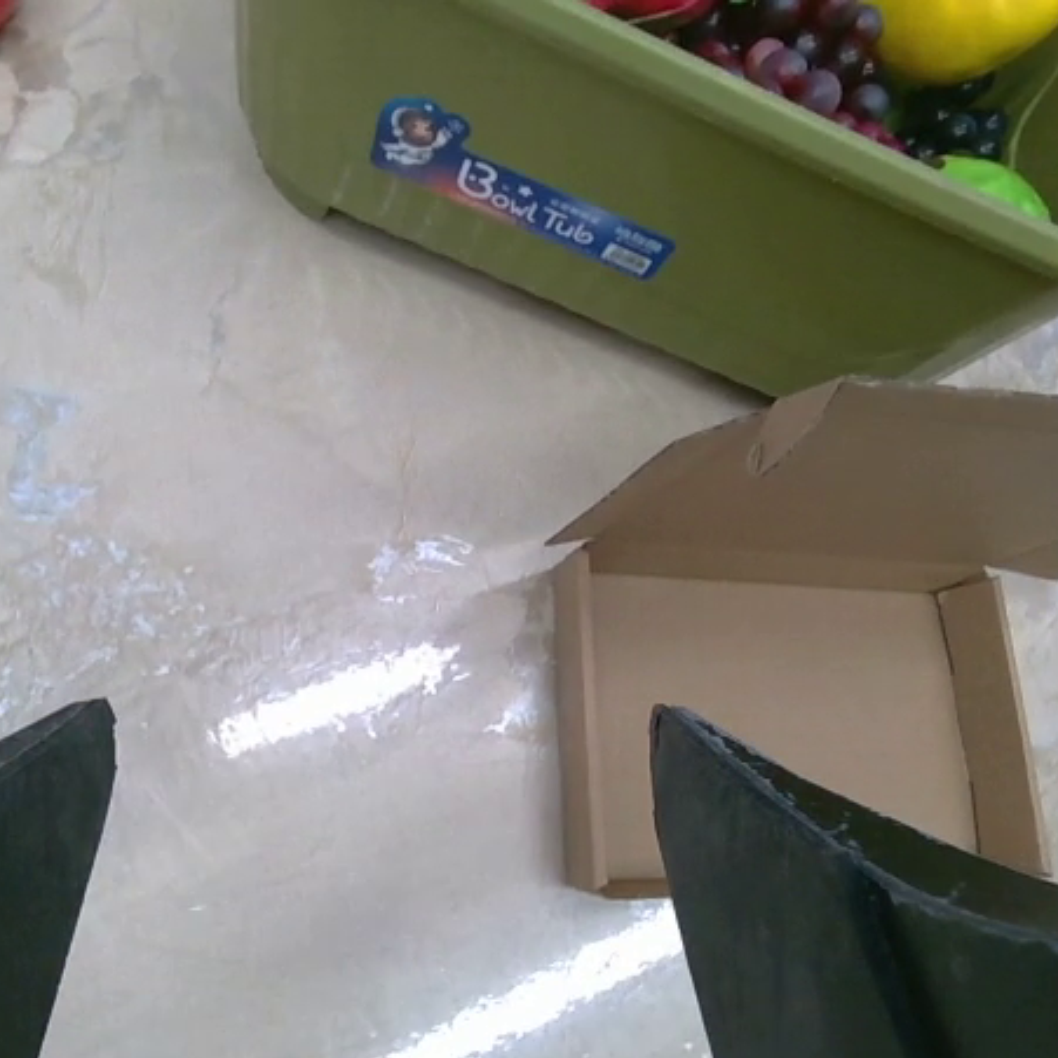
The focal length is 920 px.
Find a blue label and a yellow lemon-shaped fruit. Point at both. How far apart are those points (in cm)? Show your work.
Blue label: at (421, 139), depth ≈ 33.1 cm
Yellow lemon-shaped fruit: at (937, 41), depth ≈ 41.8 cm
Offset across the image ≈ 25.4 cm
Depth offset = 41.8 - 33.1 = 8.7 cm
Total distance = sqrt(offset across the image^2 + depth offset^2) = sqrt(25.4^2 + 8.7^2) = 26.8 cm
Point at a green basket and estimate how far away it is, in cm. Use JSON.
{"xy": [826, 259], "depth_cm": 32.0}
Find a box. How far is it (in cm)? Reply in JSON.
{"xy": [784, 580], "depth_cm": 41.1}
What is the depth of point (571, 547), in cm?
39.8
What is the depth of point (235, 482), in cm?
37.3
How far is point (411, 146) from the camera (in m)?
0.335
